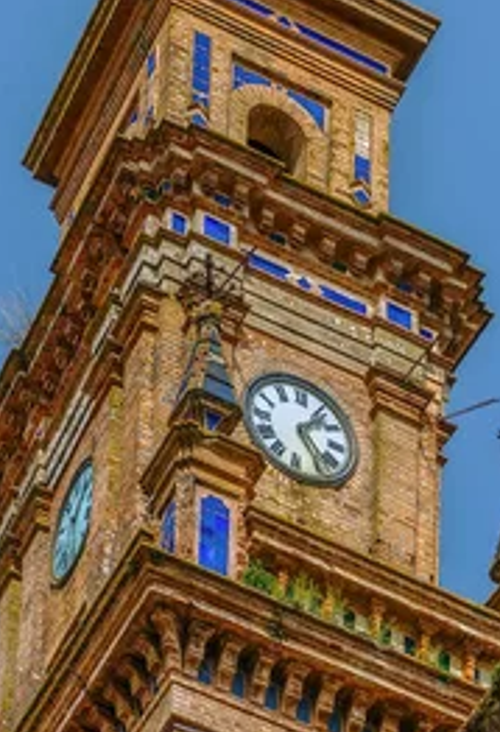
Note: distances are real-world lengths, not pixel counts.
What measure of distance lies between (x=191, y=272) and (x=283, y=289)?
123 cm

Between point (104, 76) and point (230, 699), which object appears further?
point (104, 76)

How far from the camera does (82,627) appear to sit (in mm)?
27976

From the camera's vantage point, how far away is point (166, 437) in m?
29.3

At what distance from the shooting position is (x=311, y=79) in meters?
36.7

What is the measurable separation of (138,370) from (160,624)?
17.9 ft

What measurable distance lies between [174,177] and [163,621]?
306 inches

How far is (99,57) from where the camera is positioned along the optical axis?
126 ft

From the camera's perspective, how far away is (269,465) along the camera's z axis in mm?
31001

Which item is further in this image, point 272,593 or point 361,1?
point 361,1

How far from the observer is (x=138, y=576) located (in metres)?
27.1

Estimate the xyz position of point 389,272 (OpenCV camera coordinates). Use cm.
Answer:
(160, -107, 3399)

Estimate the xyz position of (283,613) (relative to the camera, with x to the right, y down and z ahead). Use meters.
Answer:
(0.31, 2.28, 27.45)

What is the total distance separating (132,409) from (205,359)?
175 cm

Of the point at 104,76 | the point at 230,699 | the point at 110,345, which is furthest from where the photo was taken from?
the point at 104,76

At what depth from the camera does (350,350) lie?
1299 inches

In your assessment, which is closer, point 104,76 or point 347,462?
point 347,462

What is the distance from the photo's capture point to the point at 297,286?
109 feet

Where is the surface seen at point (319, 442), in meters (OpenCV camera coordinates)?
(0.74, 0.82, 31.64)

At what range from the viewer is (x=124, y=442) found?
3160 cm

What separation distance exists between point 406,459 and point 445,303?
2.78 m

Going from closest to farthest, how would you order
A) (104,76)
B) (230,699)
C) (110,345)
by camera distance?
(230,699) → (110,345) → (104,76)

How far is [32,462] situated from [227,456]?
22.0 feet
